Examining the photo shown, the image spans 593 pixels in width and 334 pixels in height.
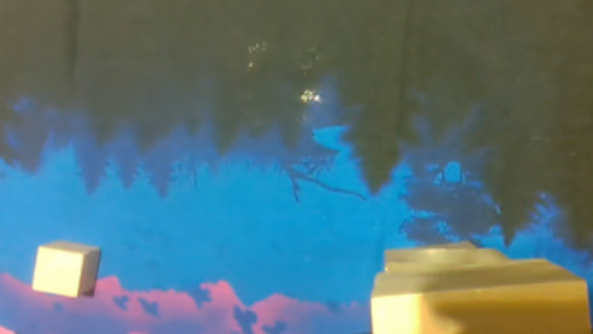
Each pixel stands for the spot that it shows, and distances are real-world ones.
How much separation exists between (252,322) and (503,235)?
0.603ft

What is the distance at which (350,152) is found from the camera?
0.492 metres

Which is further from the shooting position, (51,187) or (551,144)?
(51,187)

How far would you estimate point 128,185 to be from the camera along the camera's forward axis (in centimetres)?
50.5

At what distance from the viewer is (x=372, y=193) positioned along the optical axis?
49.0cm

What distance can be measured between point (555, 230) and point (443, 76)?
131 mm

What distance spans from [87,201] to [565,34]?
1.141 ft

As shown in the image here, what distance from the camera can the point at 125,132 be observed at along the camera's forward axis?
0.505 m

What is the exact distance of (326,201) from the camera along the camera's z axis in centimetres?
49.3

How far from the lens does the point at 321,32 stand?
493 millimetres

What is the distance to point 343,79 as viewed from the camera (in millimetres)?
492

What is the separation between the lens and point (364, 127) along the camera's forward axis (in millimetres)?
491

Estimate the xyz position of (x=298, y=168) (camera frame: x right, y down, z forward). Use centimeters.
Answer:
(0.1, 0.1, 49.5)

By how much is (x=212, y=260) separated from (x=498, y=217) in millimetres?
200

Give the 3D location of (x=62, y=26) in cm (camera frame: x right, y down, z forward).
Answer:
(-15.9, -9.6, 50.8)

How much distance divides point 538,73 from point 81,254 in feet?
1.077

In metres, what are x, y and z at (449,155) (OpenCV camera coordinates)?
(0.106, -0.008, 0.485)

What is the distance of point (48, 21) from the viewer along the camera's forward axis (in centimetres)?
50.9

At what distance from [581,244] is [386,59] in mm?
185
